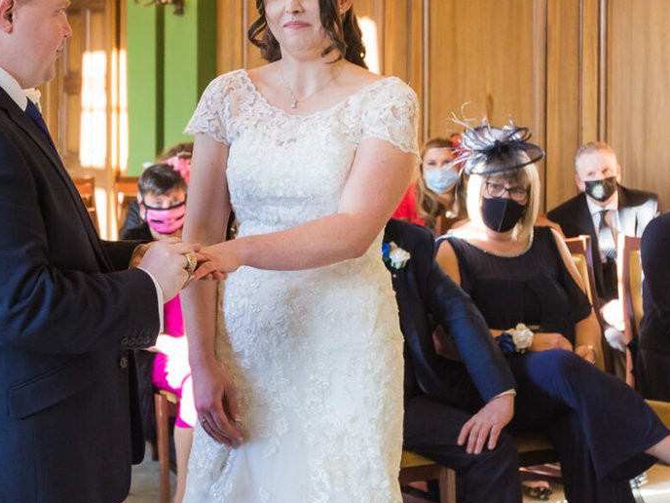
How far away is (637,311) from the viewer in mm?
5173

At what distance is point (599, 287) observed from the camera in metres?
6.03

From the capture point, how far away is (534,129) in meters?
6.93

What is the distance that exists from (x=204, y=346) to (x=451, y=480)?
4.75 feet

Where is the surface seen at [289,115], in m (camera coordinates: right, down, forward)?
(-0.10, -0.29, 2.72)

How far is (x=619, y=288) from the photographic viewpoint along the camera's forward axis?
5.49 meters

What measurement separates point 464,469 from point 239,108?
1645mm

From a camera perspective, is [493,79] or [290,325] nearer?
[290,325]

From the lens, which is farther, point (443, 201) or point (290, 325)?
point (443, 201)

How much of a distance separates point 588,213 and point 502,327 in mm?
1875

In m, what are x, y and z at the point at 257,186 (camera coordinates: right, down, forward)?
(-0.16, -0.14, 2.70)

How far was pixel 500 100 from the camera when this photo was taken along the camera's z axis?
7.19 meters

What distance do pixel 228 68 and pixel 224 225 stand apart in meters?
6.75

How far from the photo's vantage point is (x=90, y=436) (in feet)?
7.29

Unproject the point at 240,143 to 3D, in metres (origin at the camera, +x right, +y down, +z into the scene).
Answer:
(-0.20, -0.23, 2.73)

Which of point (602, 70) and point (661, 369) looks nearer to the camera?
point (661, 369)

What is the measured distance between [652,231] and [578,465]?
3.51ft

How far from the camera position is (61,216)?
7.06 feet

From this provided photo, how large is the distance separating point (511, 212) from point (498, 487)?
0.90m

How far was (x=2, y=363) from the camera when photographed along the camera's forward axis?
211cm

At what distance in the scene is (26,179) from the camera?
2.06 m

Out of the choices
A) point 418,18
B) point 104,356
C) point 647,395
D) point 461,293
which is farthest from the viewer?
point 418,18

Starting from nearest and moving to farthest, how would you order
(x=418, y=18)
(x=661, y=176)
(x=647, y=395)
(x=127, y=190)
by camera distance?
(x=647, y=395)
(x=661, y=176)
(x=418, y=18)
(x=127, y=190)
